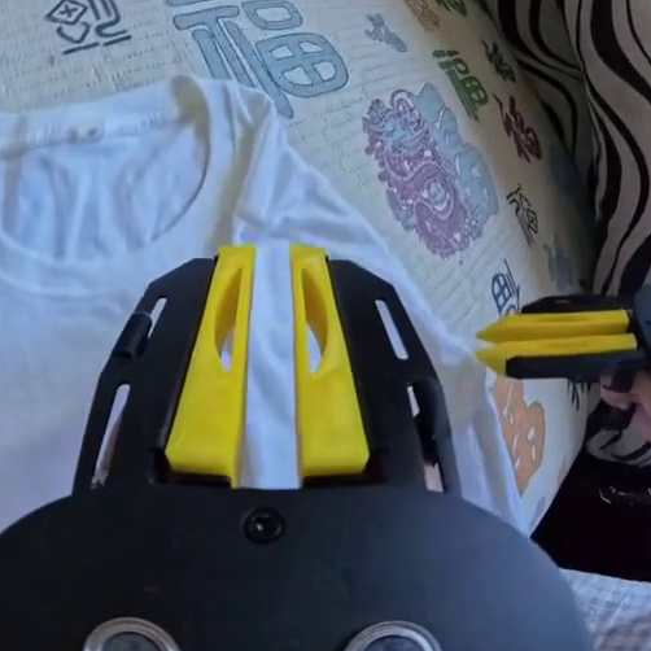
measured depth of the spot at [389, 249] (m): 0.317
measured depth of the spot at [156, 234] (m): 0.214
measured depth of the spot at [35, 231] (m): 0.172
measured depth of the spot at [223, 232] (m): 0.239
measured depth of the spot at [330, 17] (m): 0.304
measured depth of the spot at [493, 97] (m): 0.471
